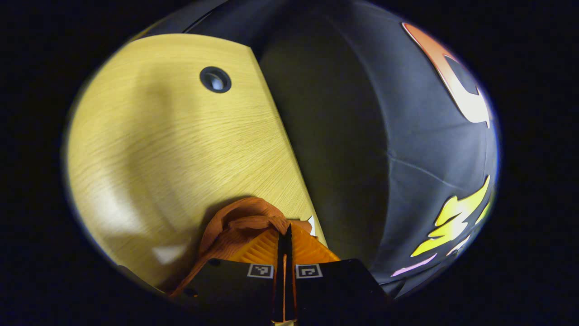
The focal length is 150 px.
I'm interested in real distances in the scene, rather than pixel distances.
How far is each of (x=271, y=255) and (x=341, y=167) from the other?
0.694 feet

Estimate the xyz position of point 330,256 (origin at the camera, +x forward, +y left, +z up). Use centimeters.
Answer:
(8.0, -3.0, -7.1)

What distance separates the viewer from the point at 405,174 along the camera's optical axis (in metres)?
0.191

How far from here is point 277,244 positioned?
0.099 m

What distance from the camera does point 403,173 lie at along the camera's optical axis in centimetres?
19.1

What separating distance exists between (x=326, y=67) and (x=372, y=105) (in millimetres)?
93

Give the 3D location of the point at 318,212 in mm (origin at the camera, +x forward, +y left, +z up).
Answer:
(371, -81, -141)

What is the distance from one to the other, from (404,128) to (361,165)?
0.340 feet

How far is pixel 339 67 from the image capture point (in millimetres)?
150

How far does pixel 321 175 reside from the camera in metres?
0.291

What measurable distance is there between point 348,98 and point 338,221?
32.5 cm

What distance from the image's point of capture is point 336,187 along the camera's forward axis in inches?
11.19

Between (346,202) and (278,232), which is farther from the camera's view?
(346,202)

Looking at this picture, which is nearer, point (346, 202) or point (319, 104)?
point (319, 104)

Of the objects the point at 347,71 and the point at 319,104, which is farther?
the point at 319,104

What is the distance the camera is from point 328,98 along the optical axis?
0.193 meters

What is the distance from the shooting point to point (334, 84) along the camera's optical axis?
172 mm

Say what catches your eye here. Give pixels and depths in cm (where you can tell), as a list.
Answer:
- light wooden table (172, 149)
- orange ribbed garment (239, 224)
- black booth wall (362, 136): 19.6 cm
